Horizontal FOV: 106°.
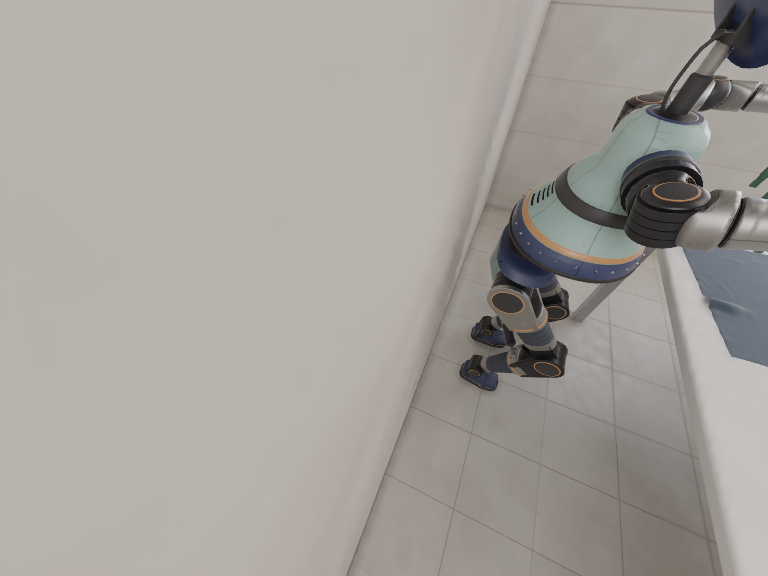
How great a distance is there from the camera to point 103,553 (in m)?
0.067

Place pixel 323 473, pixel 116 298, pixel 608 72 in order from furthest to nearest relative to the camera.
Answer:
1. pixel 608 72
2. pixel 323 473
3. pixel 116 298

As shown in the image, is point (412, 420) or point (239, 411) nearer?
point (239, 411)

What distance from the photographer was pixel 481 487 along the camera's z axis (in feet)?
3.885

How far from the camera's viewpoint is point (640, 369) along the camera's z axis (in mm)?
1499

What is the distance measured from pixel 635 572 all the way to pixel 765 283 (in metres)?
1.080

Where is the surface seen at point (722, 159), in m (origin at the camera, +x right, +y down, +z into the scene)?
(1.872, -0.711, 1.591)

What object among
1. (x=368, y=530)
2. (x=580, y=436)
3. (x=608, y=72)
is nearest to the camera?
(x=368, y=530)

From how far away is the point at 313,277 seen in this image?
4.57 inches

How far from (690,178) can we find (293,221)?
756 mm

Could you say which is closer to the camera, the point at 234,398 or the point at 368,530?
the point at 234,398

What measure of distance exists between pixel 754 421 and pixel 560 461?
0.744 metres

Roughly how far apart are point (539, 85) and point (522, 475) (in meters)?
2.055

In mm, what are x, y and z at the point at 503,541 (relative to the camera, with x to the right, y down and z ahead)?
(449, 952, 1080)

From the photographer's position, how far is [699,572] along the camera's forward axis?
1.028 meters

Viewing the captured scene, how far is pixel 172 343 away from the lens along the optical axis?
0.066 m

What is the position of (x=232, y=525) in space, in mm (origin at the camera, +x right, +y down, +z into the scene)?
(-63, 99, 120)

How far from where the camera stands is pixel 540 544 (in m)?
1.075

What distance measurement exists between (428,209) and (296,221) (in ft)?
0.700

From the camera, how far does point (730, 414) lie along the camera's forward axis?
66.1cm

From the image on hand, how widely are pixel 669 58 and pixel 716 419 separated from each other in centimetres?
173.4

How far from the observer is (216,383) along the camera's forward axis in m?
0.083

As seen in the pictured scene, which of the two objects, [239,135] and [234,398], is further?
[234,398]
